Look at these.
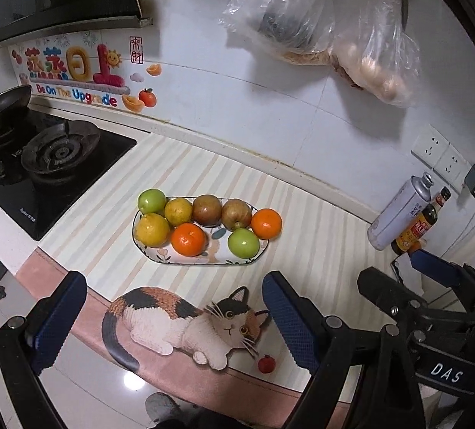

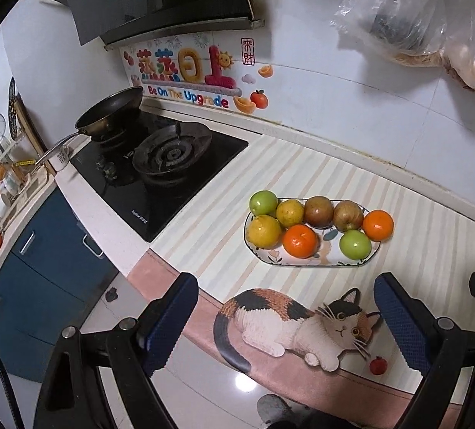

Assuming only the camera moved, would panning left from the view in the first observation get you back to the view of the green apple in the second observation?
Yes
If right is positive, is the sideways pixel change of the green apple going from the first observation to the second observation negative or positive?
Positive
